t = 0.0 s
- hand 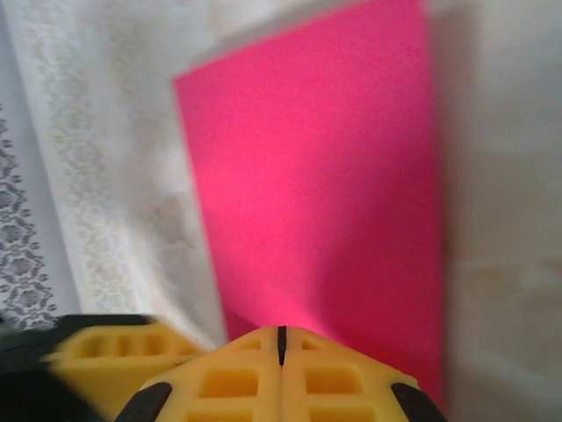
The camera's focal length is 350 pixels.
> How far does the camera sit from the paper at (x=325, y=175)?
Approx. 4.0 in
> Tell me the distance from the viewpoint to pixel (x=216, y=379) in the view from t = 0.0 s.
Approx. 2.8 in
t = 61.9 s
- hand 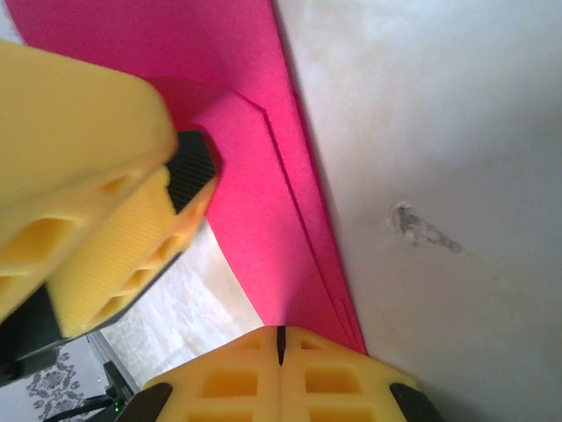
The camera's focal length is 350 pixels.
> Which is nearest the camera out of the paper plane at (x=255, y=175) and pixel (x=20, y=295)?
Pixel (x=20, y=295)
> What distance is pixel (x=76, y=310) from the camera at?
Approx. 3.6 in
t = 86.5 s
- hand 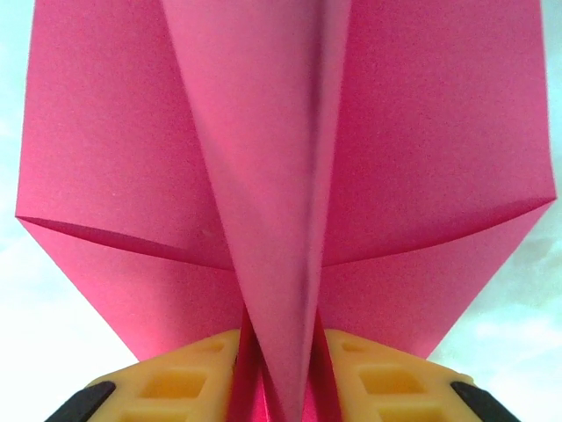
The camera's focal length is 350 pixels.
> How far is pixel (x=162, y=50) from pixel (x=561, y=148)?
Approx. 3.3 in
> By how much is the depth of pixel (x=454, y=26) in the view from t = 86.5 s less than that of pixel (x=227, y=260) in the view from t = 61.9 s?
1.9 in
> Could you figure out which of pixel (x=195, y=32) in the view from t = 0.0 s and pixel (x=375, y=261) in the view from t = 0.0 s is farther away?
Pixel (x=195, y=32) in the view from t = 0.0 s
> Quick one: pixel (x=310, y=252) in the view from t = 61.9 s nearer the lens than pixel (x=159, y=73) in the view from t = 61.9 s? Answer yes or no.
Yes
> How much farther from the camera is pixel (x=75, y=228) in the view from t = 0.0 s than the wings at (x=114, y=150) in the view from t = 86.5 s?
14.9 in
